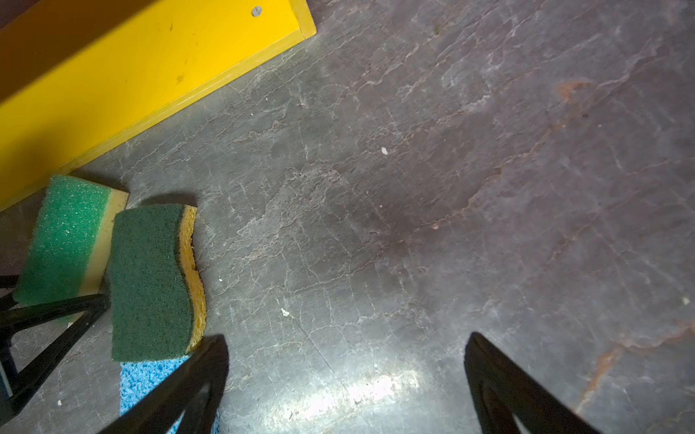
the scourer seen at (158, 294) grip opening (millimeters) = 69
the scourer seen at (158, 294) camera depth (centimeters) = 18.6
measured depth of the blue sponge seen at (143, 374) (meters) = 0.190
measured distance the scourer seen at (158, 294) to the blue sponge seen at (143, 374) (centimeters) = 6.1
